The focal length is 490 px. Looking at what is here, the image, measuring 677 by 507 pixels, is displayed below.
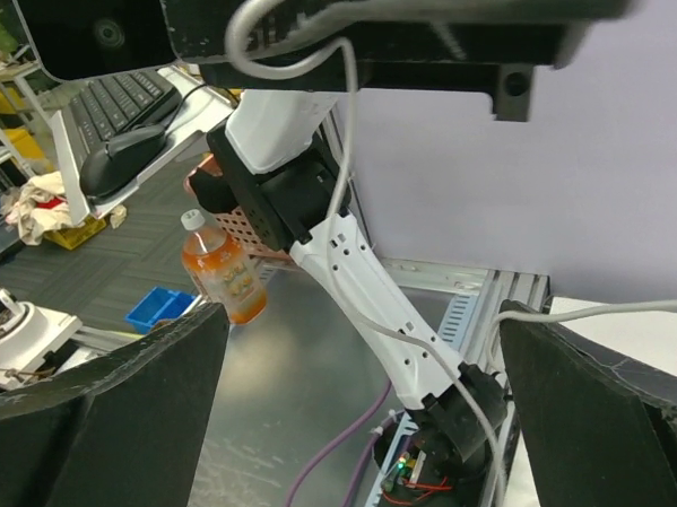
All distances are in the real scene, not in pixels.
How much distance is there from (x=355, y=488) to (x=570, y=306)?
375 millimetres

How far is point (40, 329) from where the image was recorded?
0.861 meters

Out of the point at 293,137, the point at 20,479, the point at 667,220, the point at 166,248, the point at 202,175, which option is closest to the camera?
the point at 20,479

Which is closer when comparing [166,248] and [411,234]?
[411,234]

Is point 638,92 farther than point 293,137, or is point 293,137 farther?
point 638,92

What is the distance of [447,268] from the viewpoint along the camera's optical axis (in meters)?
0.791

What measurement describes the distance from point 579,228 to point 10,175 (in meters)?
3.694

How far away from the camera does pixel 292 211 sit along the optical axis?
17.55 inches

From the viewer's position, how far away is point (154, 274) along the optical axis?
2478 millimetres

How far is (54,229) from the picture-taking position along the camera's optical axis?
282.1cm

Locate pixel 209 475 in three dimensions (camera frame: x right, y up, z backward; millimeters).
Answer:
(-161, -280, -620)

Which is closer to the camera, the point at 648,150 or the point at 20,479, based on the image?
the point at 20,479

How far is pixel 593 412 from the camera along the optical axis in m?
0.084

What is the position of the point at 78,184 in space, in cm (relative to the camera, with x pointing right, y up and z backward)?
(-27.0, 7.2, -52.2)

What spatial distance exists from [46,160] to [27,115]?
498 millimetres

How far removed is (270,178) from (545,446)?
37.0 centimetres

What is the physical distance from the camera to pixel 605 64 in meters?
0.502

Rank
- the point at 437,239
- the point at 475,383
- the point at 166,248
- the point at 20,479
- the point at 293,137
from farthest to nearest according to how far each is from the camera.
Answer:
the point at 166,248
the point at 437,239
the point at 475,383
the point at 293,137
the point at 20,479

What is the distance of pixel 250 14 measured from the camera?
10.3 centimetres

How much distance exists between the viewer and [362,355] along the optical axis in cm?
69.7

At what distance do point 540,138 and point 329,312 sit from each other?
40.4 centimetres

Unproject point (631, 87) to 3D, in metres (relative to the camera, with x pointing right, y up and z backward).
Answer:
(0.313, 0.178, -0.503)

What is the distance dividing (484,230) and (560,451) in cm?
65.0
